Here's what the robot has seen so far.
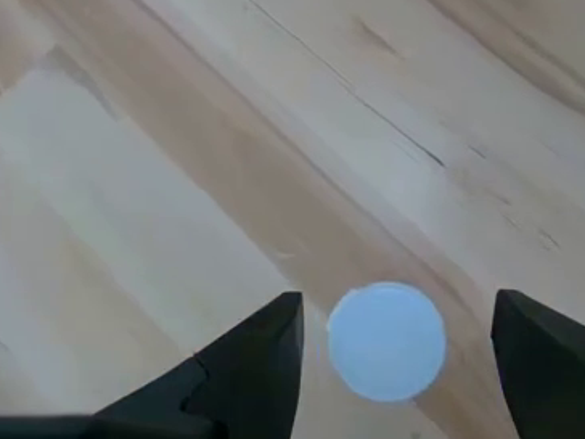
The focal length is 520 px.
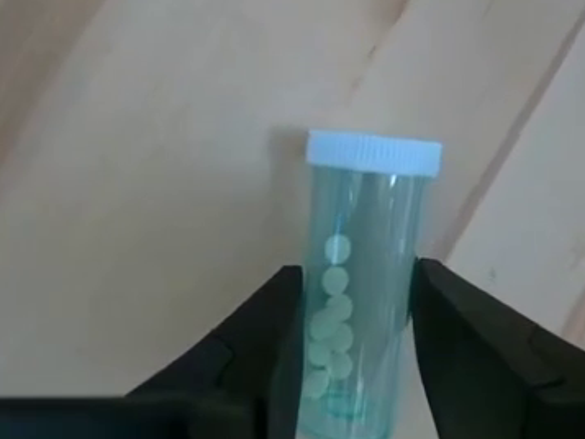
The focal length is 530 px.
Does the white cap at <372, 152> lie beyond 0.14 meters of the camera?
nope
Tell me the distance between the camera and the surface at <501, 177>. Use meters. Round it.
0.13 meters
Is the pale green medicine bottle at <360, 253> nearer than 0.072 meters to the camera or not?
nope
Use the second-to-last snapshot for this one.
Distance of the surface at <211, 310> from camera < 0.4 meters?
yep
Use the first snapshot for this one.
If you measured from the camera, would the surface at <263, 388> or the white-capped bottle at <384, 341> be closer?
the surface at <263, 388>
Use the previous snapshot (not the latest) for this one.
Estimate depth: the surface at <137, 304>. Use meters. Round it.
0.19 meters
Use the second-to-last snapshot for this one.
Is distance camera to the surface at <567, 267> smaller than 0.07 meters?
nope
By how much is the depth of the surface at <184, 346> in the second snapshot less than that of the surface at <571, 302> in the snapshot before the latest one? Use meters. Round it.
0.05 meters
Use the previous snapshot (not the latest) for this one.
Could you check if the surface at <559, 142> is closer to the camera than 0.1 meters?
nope
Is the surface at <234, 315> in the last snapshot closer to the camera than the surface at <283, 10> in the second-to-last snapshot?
yep
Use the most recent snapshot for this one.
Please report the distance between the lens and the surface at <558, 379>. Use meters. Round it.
0.06 meters
